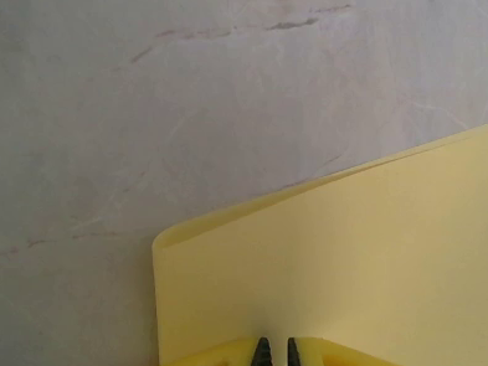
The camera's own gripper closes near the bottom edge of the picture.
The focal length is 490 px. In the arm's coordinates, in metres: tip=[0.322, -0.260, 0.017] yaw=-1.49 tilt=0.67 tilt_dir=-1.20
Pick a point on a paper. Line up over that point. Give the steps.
Paper: pixel (383, 257)
Where the gripper would land: (267, 356)
Error right in the picture ≈ 0.031 m
Error up in the picture ≈ 0.013 m
Picture right, in the arm's axes = (cos(yaw), sin(yaw)) = (cos(-1.49), sin(-1.49)) = (0.081, -0.997)
Picture up, in the arm's axes = (-sin(yaw), cos(yaw)) = (0.997, 0.081)
Move = error right × picture right + error up × picture up = 0.031 × (0.081, -0.997) + 0.013 × (0.997, 0.081) = (0.015, -0.030) m
Goal = tip + move = (0.322, -0.260) + (0.015, -0.030) = (0.337, -0.290) m
Length of the move = √(0.015² + (-0.030)²) = 0.034 m
Lined up already (within 0.02 m)? 0.034 ≥ 0.02, so no
